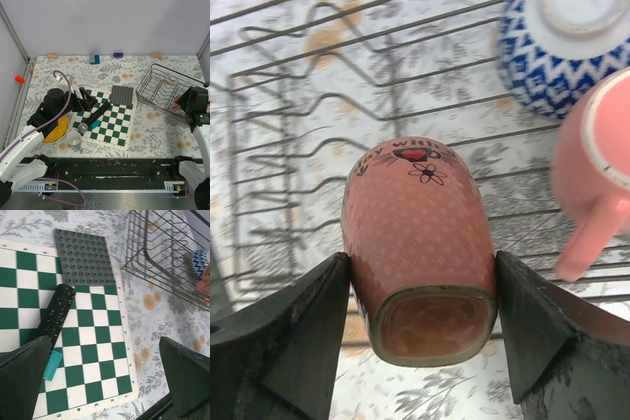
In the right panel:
The salmon-pink patterned mug seen at (417, 219) width, in millimeters? A rough figure will do. Leave out the unit. -> 52
wondering how long the salmon-pink patterned mug seen at (417, 219) is
(in millimeters) A rough figure will do. Leave out the unit. -> 94
